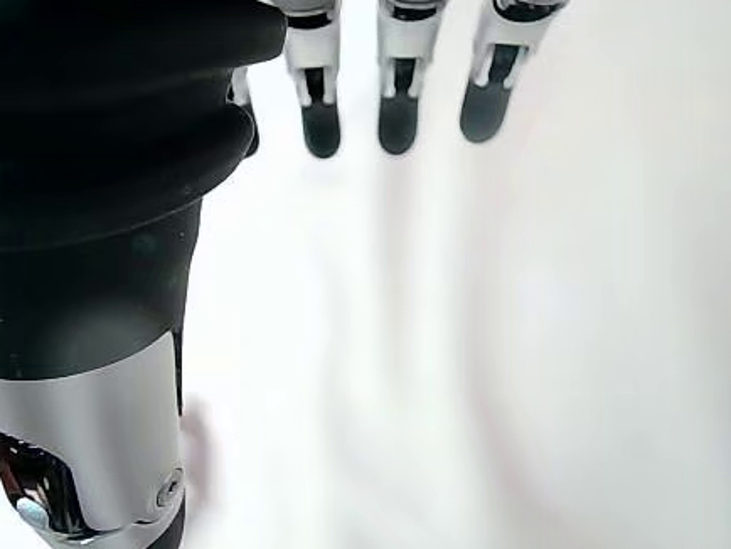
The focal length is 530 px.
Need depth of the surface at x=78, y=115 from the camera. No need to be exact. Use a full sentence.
The surface at x=78, y=115 appears at a camera distance of 5 cm.
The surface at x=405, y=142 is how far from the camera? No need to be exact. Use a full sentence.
The camera sees the surface at x=405, y=142 at a depth of 17 cm.
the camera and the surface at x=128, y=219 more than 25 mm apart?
yes
